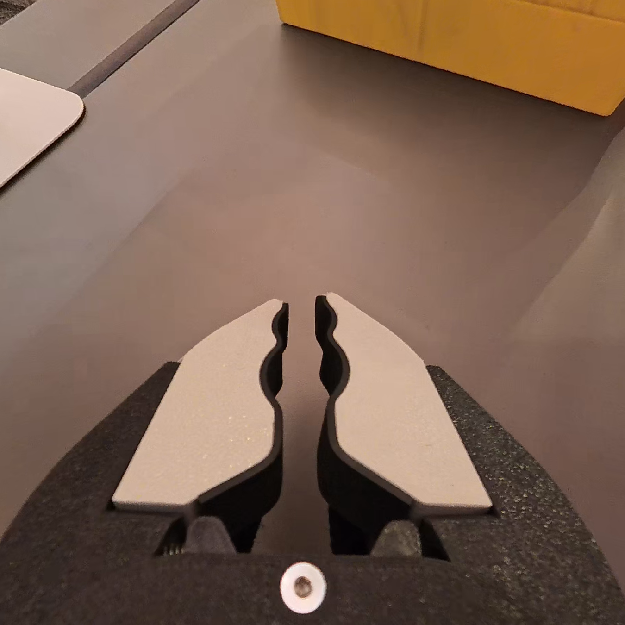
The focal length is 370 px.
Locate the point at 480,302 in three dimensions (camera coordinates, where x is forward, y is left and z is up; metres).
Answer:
(0.191, -0.085, 0.005)

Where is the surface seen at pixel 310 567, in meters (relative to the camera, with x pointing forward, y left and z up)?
(0.050, 0.000, -0.035)

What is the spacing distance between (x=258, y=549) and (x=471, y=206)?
20.7cm

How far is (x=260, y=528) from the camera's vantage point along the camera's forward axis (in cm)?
15.0

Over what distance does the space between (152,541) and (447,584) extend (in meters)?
0.044

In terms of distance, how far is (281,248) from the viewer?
0.715ft

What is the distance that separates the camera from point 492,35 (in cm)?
23.9

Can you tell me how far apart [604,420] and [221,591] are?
6.93 inches

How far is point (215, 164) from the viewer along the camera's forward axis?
0.842 ft

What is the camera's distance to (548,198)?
217 millimetres

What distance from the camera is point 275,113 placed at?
0.277 m

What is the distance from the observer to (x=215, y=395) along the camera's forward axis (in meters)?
0.084

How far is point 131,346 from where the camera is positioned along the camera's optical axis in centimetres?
19.6

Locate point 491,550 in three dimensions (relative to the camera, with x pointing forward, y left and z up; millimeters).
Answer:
(57, -27, -37)

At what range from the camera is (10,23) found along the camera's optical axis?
1.252ft
